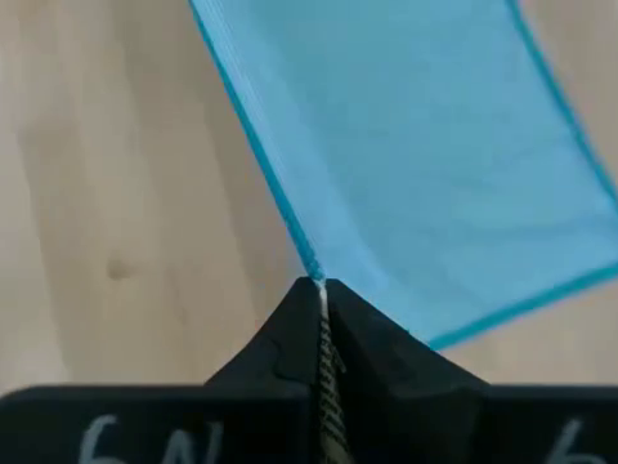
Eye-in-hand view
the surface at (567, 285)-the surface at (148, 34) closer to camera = The surface at (567, 285)
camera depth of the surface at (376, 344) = 7.0 cm
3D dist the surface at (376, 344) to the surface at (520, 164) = 24.3 cm
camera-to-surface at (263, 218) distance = 28.0 cm
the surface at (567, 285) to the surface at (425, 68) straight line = 16.3 cm
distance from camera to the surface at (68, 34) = 30.8 cm
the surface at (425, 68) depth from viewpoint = 28.3 cm
